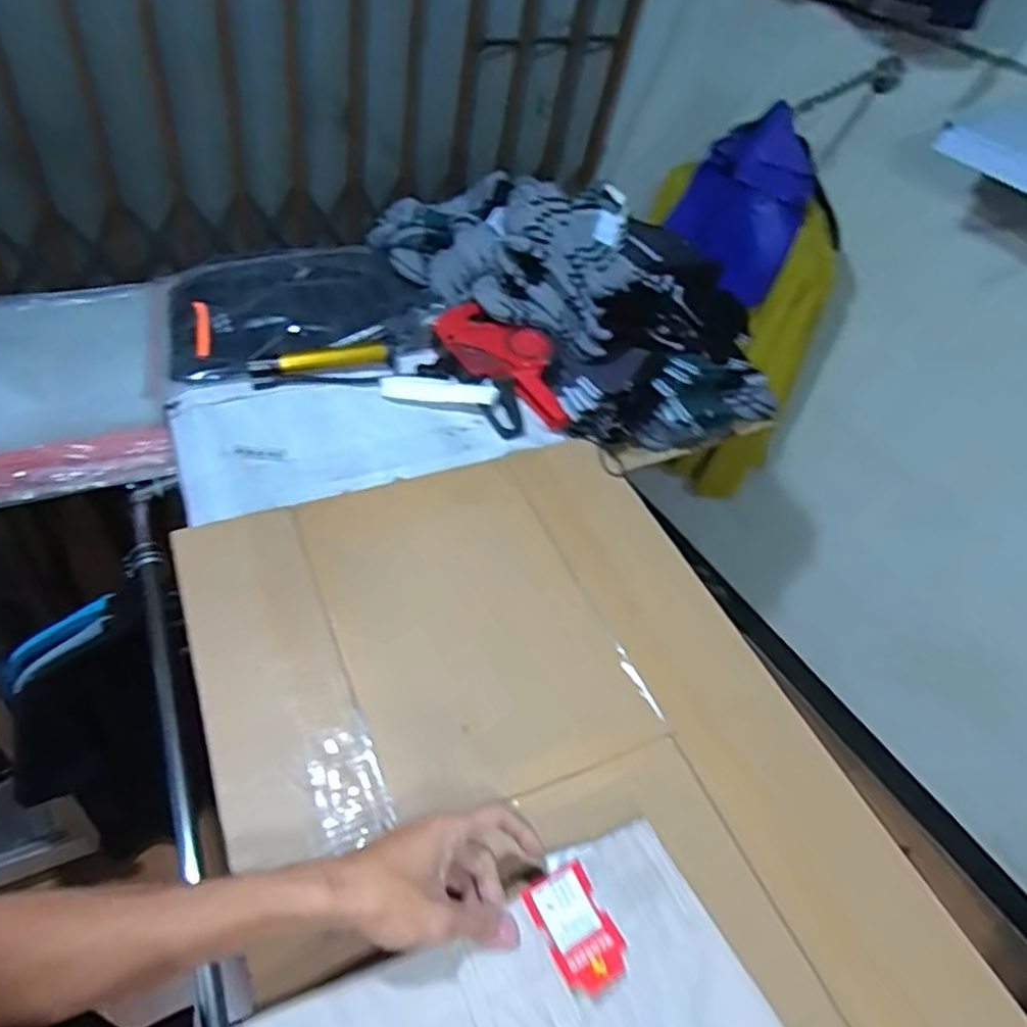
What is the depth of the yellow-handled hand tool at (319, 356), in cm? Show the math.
Edge pixels: (248, 367), (391, 352)
Real size across the view ≈ 18.5 cm
Apparent size = sqrt((391 - 248)^2 + (367 - 352)^2) = 144 px
Focal length ≈ 720 px
Distance from the camera = focal length * real size / apparent size = 720 * 18.5 / 144 = 92.5 cm
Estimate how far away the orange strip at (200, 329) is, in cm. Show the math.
Edge pixels: (201, 300), (204, 359)
Real size across the view ≈ 8.0 cm
Apparent size = sqrt((204 - 201)^2 + (359 - 300)^2) = 59 px
Distance from the camera = focal length * real size / apparent size = 720 * 8.0 / 59 = 97.6 cm
